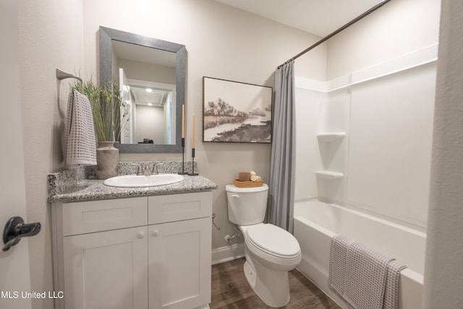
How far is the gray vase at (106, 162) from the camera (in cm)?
131.7
